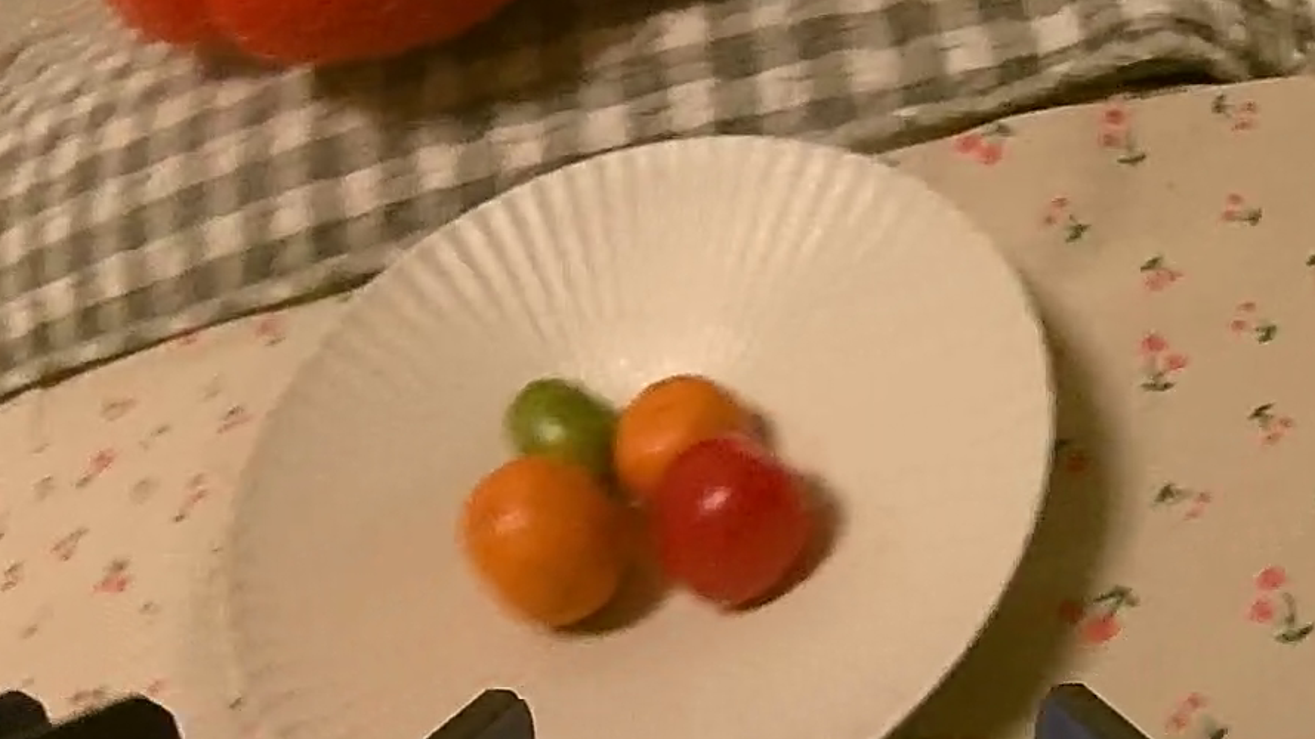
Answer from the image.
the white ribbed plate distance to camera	0.275 m
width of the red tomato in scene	0.039 m
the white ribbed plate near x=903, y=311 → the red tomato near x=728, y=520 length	0.074 m
